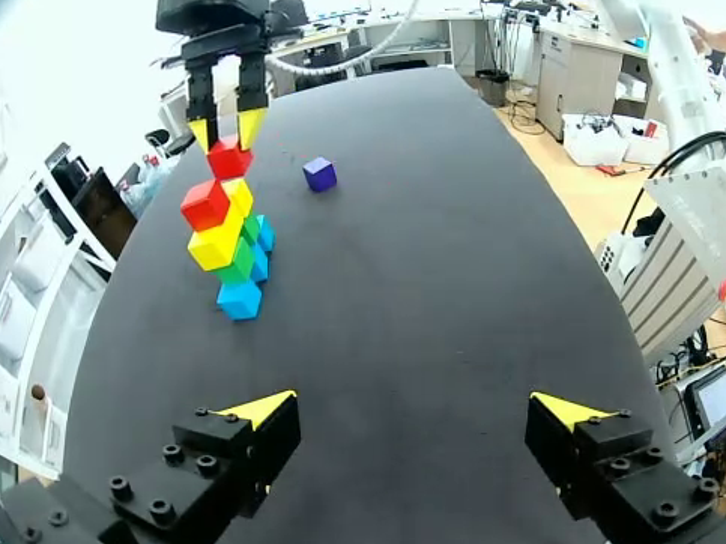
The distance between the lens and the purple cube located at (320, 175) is 15.2 inches.
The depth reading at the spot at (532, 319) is 9.1 inches.
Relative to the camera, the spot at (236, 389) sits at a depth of 9.9 inches.
